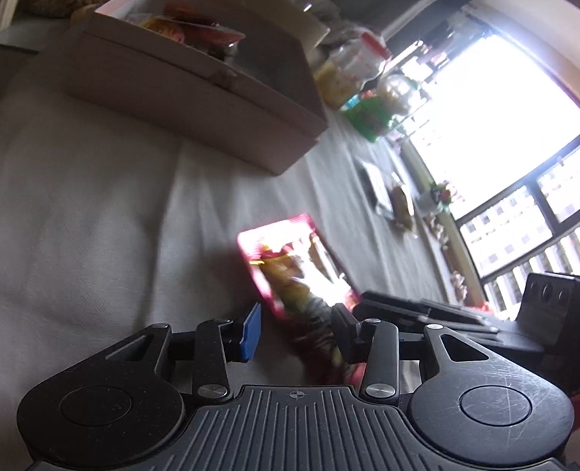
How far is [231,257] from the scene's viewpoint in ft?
0.568

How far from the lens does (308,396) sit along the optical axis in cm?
5.9

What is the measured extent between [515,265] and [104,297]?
118.91 inches

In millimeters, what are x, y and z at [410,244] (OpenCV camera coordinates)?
(178, 12, 395)

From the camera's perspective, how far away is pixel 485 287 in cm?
232.7

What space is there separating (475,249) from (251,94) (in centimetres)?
303.6

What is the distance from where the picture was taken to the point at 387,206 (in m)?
0.387

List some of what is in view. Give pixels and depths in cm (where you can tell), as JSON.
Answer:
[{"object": "glossy red snack pouch", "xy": [294, 266], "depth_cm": 15.7}, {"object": "white cloth", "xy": [85, 216], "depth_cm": 11.8}, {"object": "large window", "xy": [515, 114]}]

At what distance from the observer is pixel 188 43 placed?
208 mm

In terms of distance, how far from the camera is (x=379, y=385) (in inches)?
2.48

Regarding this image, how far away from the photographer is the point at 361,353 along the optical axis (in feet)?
0.322

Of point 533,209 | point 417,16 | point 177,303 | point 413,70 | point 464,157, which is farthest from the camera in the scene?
point 413,70

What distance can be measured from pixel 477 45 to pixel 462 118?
3.093ft

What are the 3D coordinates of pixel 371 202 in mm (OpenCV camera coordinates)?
(107, -45, 366)

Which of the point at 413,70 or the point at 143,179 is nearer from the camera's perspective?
the point at 143,179

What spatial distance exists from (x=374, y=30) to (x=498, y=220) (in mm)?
2156

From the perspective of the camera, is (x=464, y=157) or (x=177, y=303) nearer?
(x=177, y=303)

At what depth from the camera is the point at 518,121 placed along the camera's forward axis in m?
2.077
